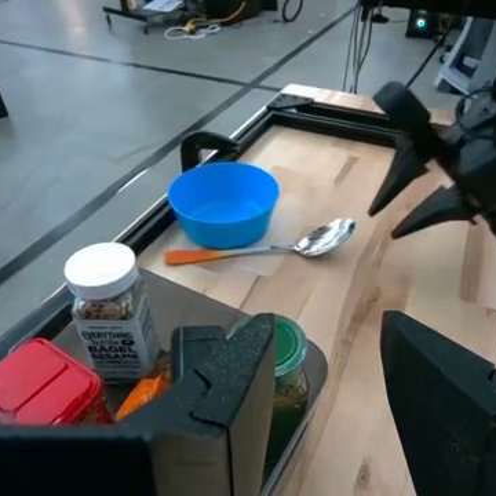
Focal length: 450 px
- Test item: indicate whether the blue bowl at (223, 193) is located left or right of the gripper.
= left
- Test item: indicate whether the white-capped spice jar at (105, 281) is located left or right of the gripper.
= left
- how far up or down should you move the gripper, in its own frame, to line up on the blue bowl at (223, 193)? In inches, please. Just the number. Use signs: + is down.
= 2.4
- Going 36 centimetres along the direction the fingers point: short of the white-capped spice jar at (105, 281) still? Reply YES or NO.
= NO
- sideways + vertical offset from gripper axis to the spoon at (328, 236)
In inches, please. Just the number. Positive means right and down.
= (1.3, 3.7)
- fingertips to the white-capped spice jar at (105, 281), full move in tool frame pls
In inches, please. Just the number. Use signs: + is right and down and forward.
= (-4.9, 2.3, 6.3)
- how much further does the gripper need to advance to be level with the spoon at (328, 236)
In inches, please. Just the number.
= 14.4
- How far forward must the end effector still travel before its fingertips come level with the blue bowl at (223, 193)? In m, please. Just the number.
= 0.428
